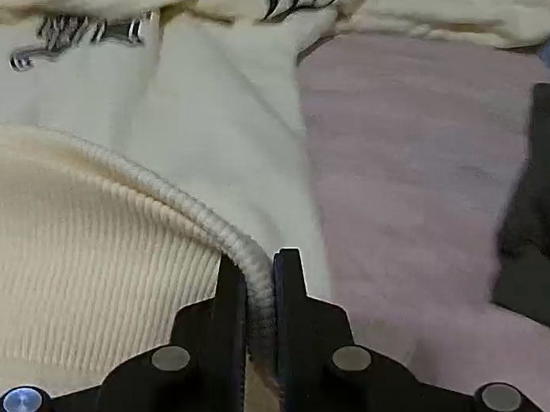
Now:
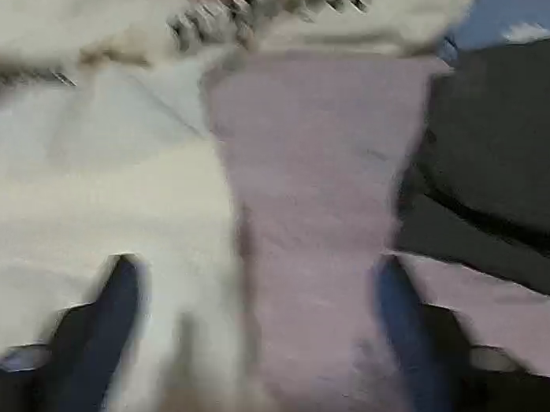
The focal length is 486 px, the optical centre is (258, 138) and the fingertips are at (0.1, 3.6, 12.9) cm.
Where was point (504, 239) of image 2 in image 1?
out of view
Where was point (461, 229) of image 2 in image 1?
out of view
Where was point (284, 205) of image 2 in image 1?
[376, 226]
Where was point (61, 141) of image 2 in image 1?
[127, 111]
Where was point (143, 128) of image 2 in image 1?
[220, 105]
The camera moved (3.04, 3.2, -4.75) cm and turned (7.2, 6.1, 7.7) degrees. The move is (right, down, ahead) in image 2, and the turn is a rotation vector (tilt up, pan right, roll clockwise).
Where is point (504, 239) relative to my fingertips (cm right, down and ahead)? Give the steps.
Match in image 1: out of view, so can't triangulate
Estimated depth: about 24.5 cm
Right of the camera: about 13.9 cm
Down from the camera: about 5.7 cm
Offset = (right, down, depth) - fingertips = (13.9, 5.7, 24.5) - (0.1, 3.6, 12.9) = (13.8, 2.1, 11.6) cm
Would the fingertips close on that exact spot? no
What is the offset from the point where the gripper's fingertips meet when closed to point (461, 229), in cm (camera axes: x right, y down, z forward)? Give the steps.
Match in image 1: out of view, so can't triangulate
Estimated depth: about 25.6 cm
Right of the camera: about 11.6 cm
Down from the camera: about 5.2 cm
Offset = (right, down, depth) - fingertips = (11.6, 5.2, 25.6) - (0.1, 3.6, 12.9) = (11.5, 1.6, 12.7) cm
Would the fingertips close on that exact spot? no
